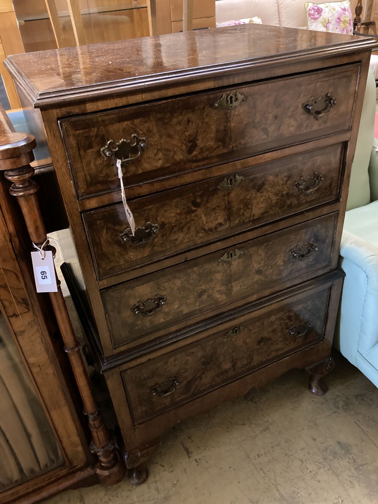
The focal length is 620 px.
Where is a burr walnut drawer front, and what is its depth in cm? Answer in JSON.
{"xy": [206, 128], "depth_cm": 115.0}
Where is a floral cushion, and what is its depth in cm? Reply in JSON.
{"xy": [240, 22], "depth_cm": 309.1}
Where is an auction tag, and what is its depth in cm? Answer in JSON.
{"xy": [124, 198], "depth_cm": 110.9}
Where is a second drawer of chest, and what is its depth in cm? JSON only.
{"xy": [211, 210], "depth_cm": 123.7}
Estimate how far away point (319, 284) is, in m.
1.47
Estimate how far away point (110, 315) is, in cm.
123.1
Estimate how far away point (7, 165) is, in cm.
106.1
